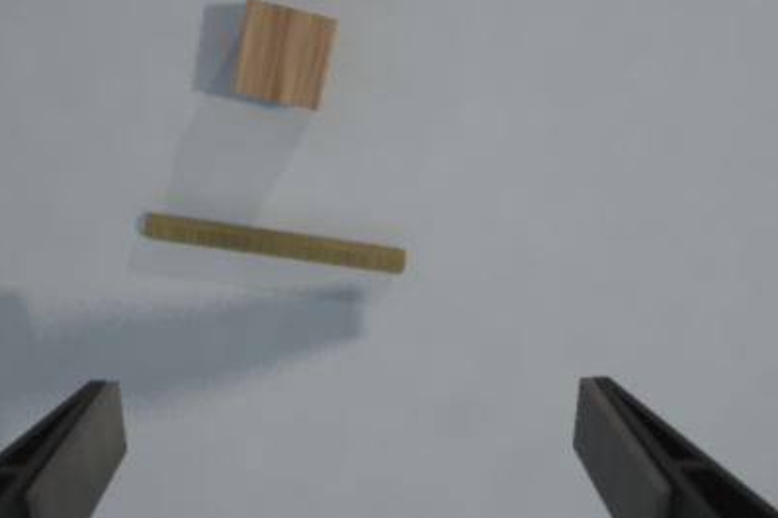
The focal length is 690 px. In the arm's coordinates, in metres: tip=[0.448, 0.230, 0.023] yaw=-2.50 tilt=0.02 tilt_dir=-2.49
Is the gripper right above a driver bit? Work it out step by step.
Driver bit: at (274, 243)
Going straight down, the gripper lands at: (345, 287)
Error right in the picture ≈ -0.018 m
Error up in the picture ≈ 0.015 m
Picture right, in the arm's axes = (cos(yaw), sin(yaw)) = (cos(-2.50), sin(-2.50)) = (-0.801, -0.598)
Picture up, in the arm's axes = (-sin(yaw), cos(yaw)) = (0.598, -0.801)
Move = error right · picture right + error up · picture up = -0.018 · (-0.801, -0.598) + 0.015 · (0.598, -0.801) = (0.023, -0.001) m
Target = tip + move = (0.448, 0.230) + (0.023, -0.001) = (0.471, 0.229) m
Distance to move = √(0.023² + (-0.001)²) = 0.023 m
Lined up (within 0.02 m)? 0.023 ≥ 0.02, so no
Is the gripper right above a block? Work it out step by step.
Block: at (284, 53)
Going straight down, the gripper lands at: (345, 287)
Error right in the picture ≈ -0.012 m
Error up in the picture ≈ 0.059 m
Picture right, in the arm's axes = (cos(yaw), sin(yaw)) = (cos(-2.50), sin(-2.50)) = (-0.801, -0.598)
Picture up, in the arm's axes = (-sin(yaw), cos(yaw)) = (0.598, -0.801)
Move = error right · picture right + error up · picture up = -0.012 · (-0.801, -0.598) + 0.059 · (0.598, -0.801) = (0.045, -0.040) m
Target = tip + move = (0.448, 0.230) + (0.045, -0.040) = (0.493, 0.190) m
Distance to move = √(0.045² + (-0.040)²) = 0.060 m
Lined up (within 0.02 m)? 0.060 ≥ 0.02, so no
